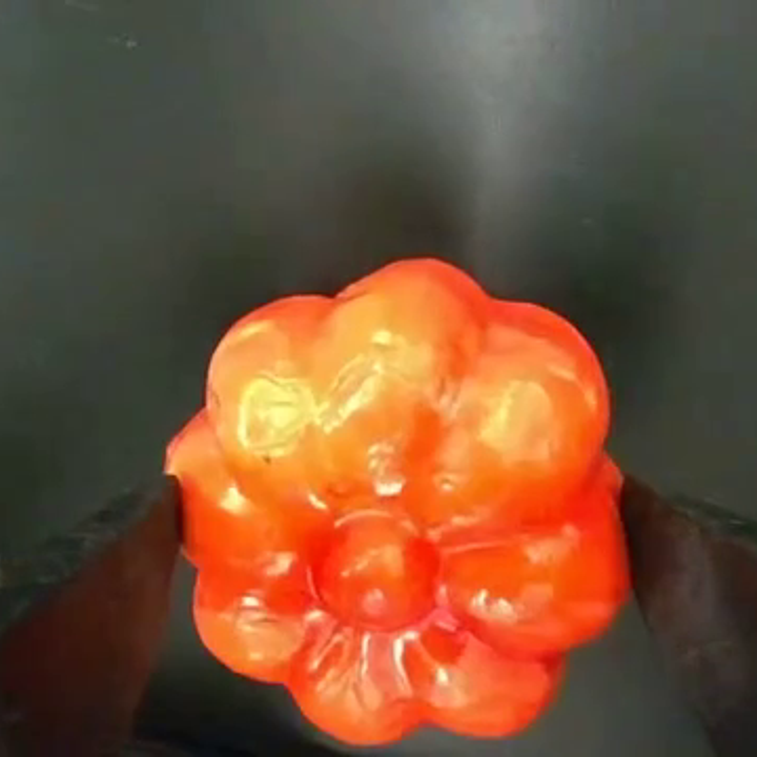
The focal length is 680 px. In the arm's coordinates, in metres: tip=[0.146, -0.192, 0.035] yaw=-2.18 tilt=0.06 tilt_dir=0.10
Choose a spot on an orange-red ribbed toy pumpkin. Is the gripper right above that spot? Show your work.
Orange-red ribbed toy pumpkin: at (396, 505)
Spot straight below the gripper: (403, 503)
Error right in the image ≈ -0.001 m
Error up in the image ≈ 0.005 m
Image right, in the arm's axes = (cos(yaw), sin(yaw)) = (cos(-2.18), sin(-2.18)) = (-0.572, -0.820)
Image up, in the arm's axes = (-sin(yaw), cos(yaw)) = (0.820, -0.572)
Move = error right * image right + error up * image up = -0.001 * (-0.572, -0.820) + 0.005 * (0.820, -0.572) = (0.005, -0.002) m
Target = tip + move = (0.146, -0.192) + (0.005, -0.002) = (0.151, -0.194) m
Distance to move = sqrt(0.005^2 + (-0.002)^2) = 0.005 m
Lined up (within 0.02 m)? 0.005 < 0.02, so yes
